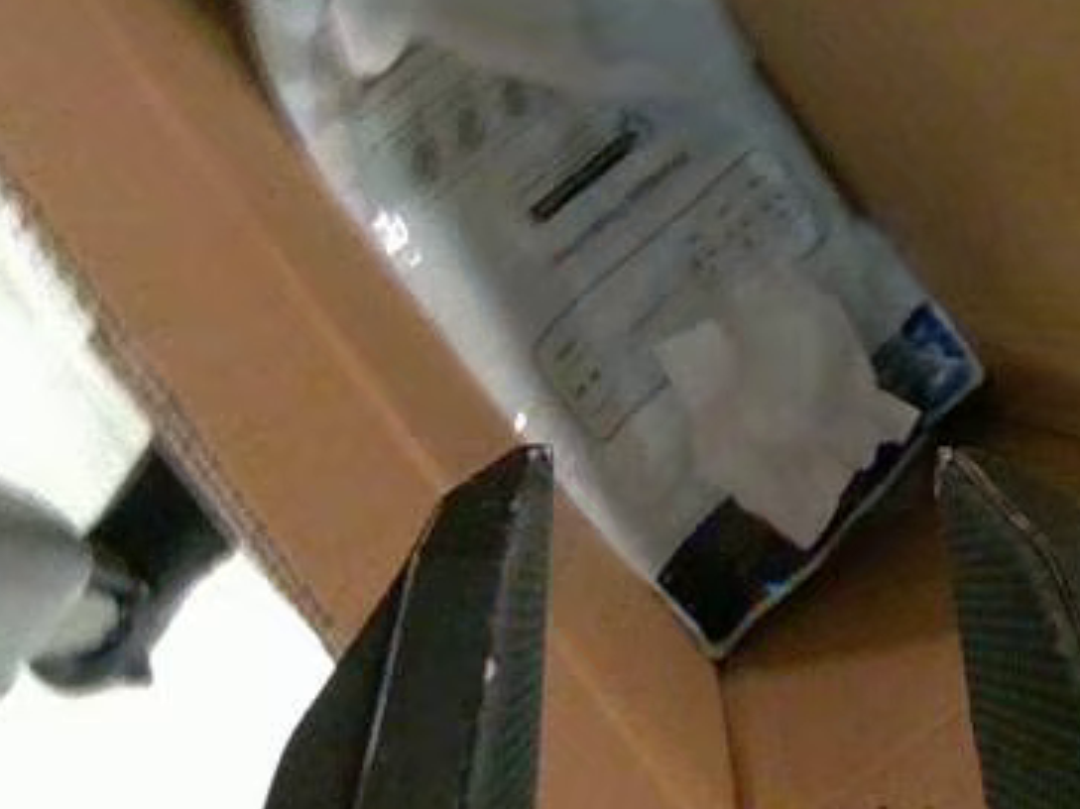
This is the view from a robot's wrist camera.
If the white tissue gets towed away from the middle of the image, which side goes last, left or right?
left

Should I advise someone starting from the white tissue to search to the left in the image for the white plastic packet at (519, 87)?
yes

